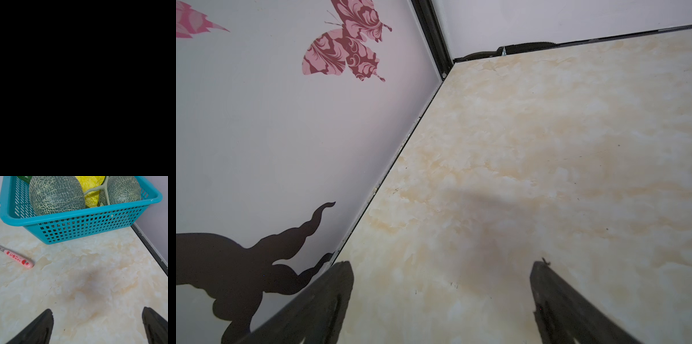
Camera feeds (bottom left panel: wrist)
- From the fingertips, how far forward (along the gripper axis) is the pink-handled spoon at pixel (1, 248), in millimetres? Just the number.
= 167
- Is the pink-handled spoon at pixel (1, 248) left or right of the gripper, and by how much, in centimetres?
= left: 25.0
